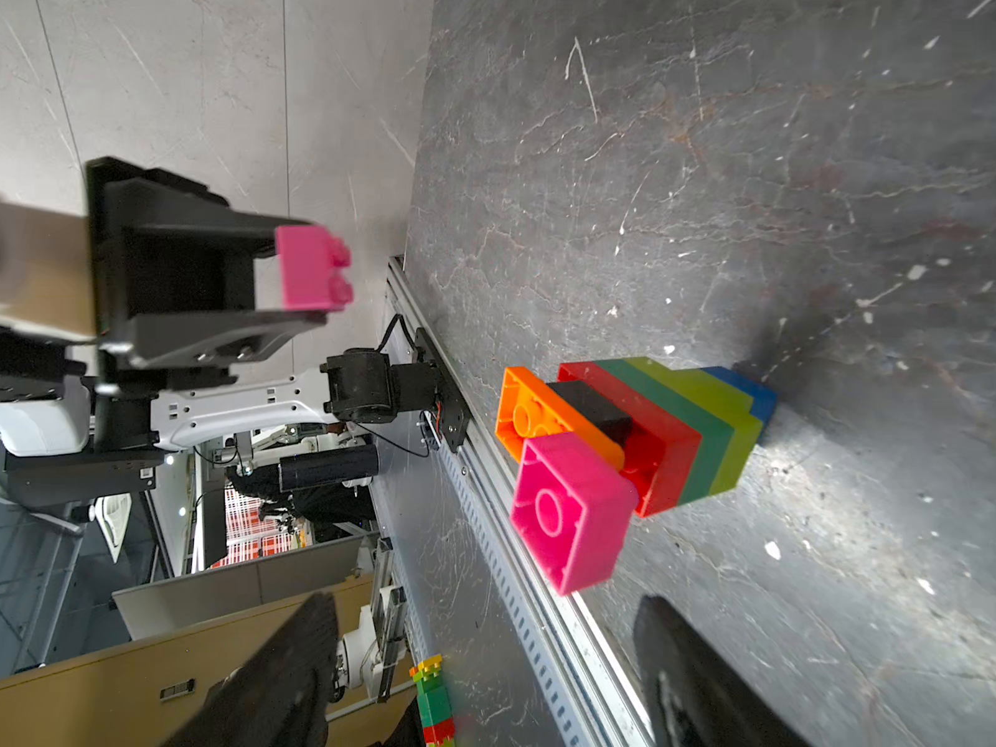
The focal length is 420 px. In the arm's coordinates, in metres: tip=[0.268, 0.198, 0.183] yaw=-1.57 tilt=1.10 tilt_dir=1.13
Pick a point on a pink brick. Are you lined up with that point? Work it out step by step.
Pink brick: pixel (573, 499)
Going straight down, the gripper lands at: (494, 614)
Gap right in the image ≈ -0.017 m, ignoring height (the point only appears right of the landing spot because of the viewpoint)
Gap up in the image ≈ 0.013 m
Image right, in the arm's axes = (cos(yaw), sin(yaw)) = (cos(-1.57), sin(-1.57)) = (0.001, -1.000)
Image up, in the arm's axes = (-sin(yaw), cos(yaw)) = (1.000, 0.001)
Move = gap right × image right + gap up × image up = -0.017 × (0.001, -1.000) + 0.013 × (1.000, 0.001) = (0.013, 0.017) m
Target = tip + move = (0.268, 0.198) + (0.013, 0.017) = (0.281, 0.215) m
Length of the move = √(0.013² + 0.017²) = 0.021 m
Lined up (within 0.02 m)? 0.021 ≥ 0.02, so no
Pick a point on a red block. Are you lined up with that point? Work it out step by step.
Red block: pixel (660, 444)
Going straight down, the gripper lands at: (494, 614)
Gap right in the image ≈ -0.023 m, ignoring height (the point only appears right of the landing spot because of the viewpoint)
Gap up in the image ≈ 0.023 m
Image right, in the arm's axes = (cos(yaw), sin(yaw)) = (cos(-1.57), sin(-1.57)) = (0.001, -1.000)
Image up, in the arm's axes = (-sin(yaw), cos(yaw)) = (1.000, 0.001)
Move = gap right × image right + gap up × image up = -0.023 × (0.001, -1.000) + 0.023 × (1.000, 0.001) = (0.023, 0.023) m
Target = tip + move = (0.268, 0.198) + (0.023, 0.023) = (0.291, 0.221) m
Length of the move = √(0.023² + 0.023²) = 0.033 m
Lined up (within 0.02 m)? 0.033 ≥ 0.02, so no
